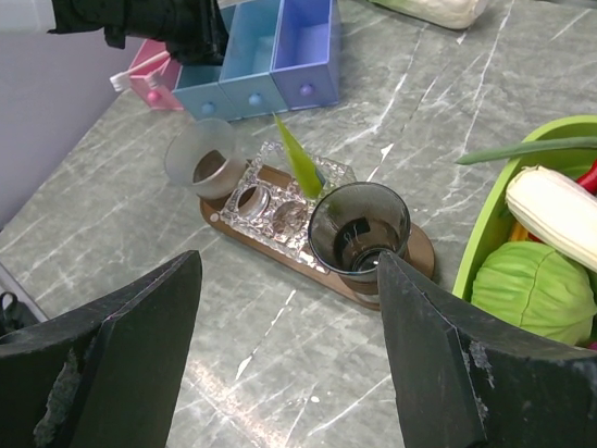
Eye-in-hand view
Along where the gripper points, the separation between its tips and the green basket at pixel (492, 229) is 0.146 meters.
The along-axis distance from the fingertips to the tray at pixel (421, 253) works out to 0.158 meters.
Horizontally, the green basket at pixel (492, 229) is offset from the gripper to the right.
